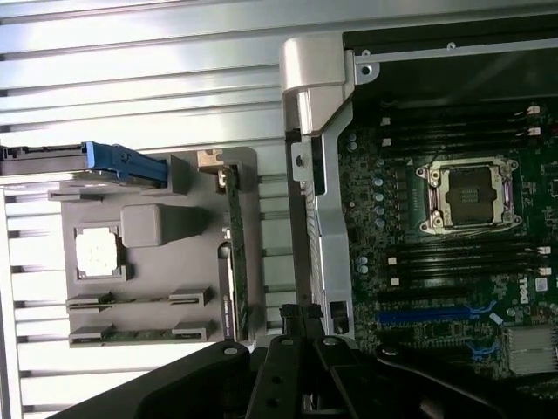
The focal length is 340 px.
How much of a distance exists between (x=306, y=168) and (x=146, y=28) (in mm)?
287

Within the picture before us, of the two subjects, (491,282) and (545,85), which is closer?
(545,85)

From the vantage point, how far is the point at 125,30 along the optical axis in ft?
1.24

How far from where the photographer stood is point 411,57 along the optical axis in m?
0.20

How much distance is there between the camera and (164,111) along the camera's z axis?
0.38 metres

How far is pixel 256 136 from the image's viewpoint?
1.220 ft

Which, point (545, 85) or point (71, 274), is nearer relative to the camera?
point (545, 85)

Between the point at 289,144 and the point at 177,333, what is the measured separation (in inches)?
8.83

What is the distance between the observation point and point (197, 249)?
14.45 inches

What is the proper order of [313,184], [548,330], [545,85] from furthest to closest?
[548,330]
[545,85]
[313,184]

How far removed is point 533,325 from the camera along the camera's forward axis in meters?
0.35

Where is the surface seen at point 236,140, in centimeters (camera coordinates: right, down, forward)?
(-4.5, -8.0, 37.3)

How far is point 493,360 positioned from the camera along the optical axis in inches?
13.70

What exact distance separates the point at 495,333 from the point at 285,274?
224 millimetres

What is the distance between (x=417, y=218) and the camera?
348 mm

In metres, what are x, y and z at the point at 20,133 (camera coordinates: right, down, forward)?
(-0.291, -0.090, 0.383)

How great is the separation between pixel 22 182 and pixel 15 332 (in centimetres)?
25.2
